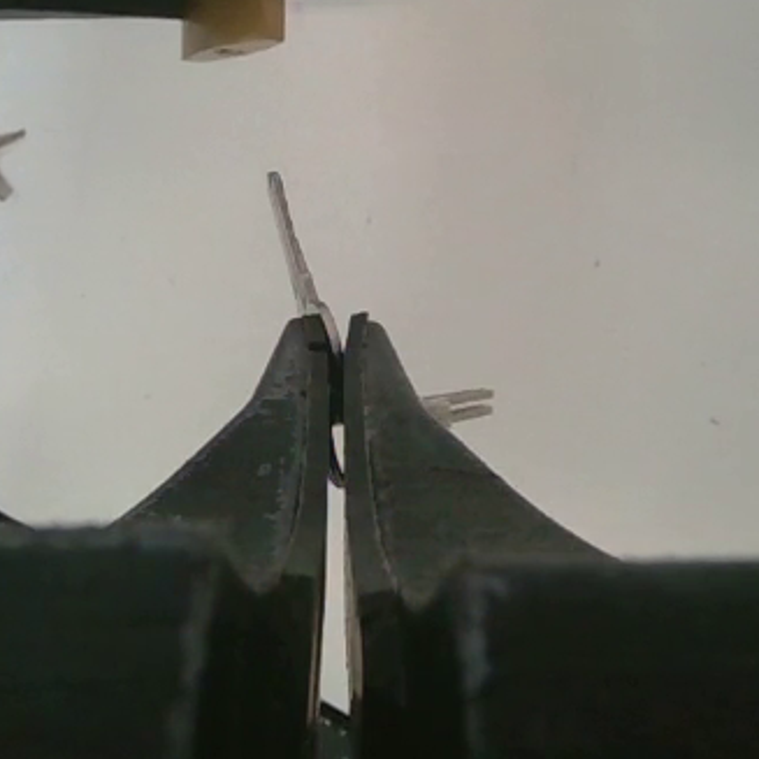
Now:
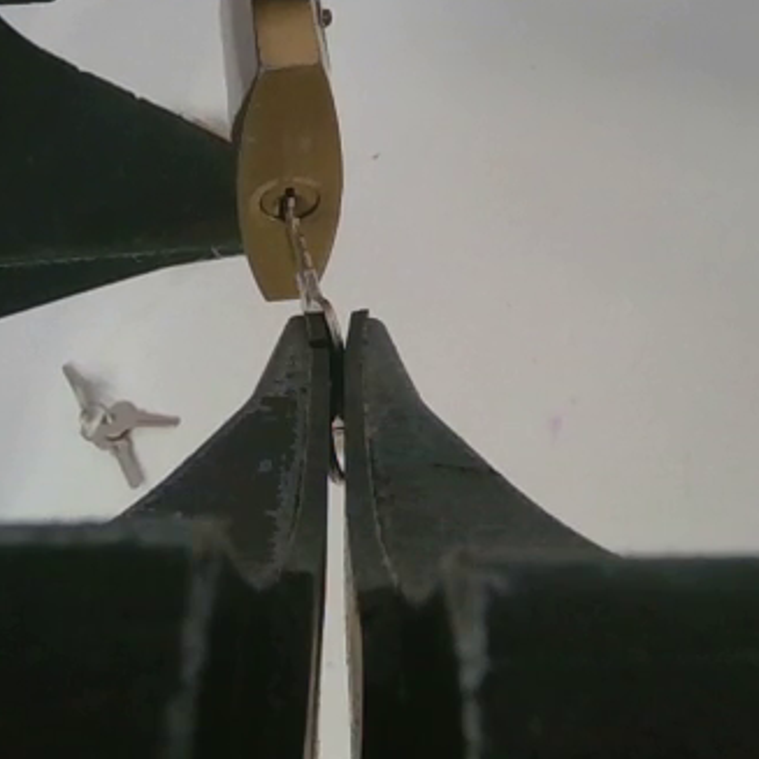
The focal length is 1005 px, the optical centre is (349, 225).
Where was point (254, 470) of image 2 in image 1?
on the gripper
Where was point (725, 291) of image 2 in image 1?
out of view
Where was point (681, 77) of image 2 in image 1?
out of view
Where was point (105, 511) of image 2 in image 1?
out of view
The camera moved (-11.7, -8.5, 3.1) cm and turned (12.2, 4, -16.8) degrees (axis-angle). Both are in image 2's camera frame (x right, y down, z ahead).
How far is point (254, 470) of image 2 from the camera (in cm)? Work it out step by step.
In image 1: it moves with the camera, so can't triangulate
Depth by eye ≈ 8.8 cm
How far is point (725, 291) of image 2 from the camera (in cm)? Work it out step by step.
In image 1: out of view, so can't triangulate
Depth by eye ≈ 38.2 cm
